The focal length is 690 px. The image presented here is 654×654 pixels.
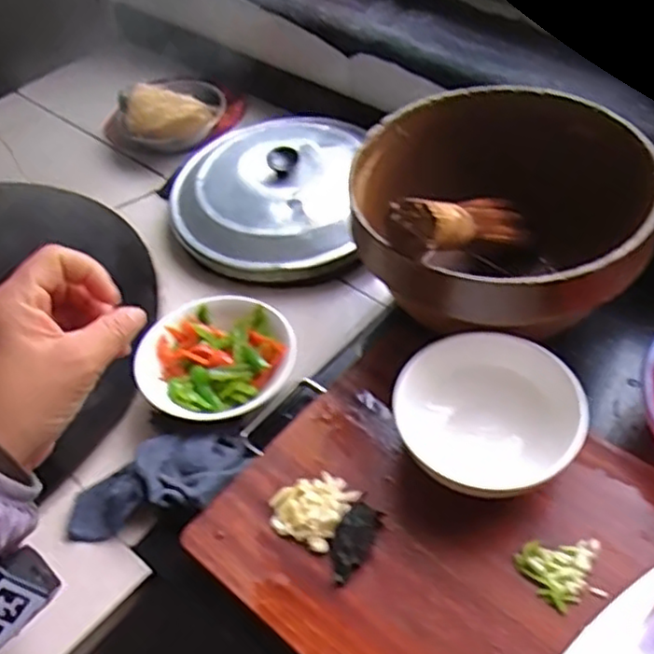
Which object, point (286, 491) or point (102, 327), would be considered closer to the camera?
point (102, 327)

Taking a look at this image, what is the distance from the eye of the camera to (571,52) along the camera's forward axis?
0.776m

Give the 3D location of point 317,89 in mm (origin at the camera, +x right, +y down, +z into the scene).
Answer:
(-14, -359, 1044)

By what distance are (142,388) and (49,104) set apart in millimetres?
694

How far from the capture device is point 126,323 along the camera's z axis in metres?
0.367

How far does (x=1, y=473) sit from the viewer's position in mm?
318

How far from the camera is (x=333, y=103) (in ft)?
3.442

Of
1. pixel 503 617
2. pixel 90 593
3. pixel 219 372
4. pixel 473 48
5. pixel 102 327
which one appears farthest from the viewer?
pixel 473 48

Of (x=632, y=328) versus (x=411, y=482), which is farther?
(x=632, y=328)

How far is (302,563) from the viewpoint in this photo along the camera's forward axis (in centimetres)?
54.2

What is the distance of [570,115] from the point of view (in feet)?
2.350

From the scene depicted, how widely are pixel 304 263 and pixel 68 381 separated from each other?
46.0cm

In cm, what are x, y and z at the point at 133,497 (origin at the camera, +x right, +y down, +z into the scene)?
(-16.7, 14.7, 59.2)

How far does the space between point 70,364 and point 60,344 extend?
0.012m

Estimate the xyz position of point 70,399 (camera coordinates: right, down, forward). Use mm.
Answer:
(-124, 35, 333)

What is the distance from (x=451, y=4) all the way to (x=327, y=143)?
9.20 inches

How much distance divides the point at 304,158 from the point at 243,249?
137mm

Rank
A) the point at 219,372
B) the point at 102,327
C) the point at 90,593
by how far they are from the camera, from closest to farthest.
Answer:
the point at 102,327 < the point at 90,593 < the point at 219,372

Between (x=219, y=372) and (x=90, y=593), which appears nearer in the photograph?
(x=90, y=593)

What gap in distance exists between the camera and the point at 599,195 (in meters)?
0.727

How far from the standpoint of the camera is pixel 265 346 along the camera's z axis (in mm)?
684

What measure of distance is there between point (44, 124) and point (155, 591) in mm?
723

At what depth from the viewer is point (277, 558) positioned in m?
0.546
